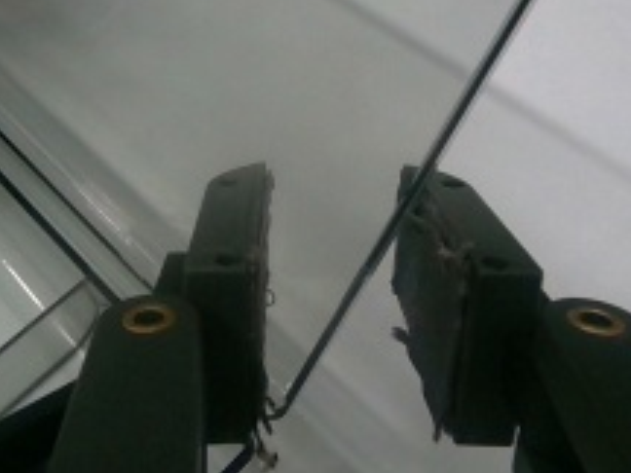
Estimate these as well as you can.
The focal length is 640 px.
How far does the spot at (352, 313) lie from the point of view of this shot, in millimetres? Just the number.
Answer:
178
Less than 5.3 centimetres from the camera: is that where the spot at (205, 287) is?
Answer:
No.
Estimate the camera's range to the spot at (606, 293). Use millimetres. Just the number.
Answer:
181
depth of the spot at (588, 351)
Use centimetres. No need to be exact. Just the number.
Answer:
7
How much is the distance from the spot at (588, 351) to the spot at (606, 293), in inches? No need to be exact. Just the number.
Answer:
5
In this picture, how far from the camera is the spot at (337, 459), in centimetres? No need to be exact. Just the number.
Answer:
16
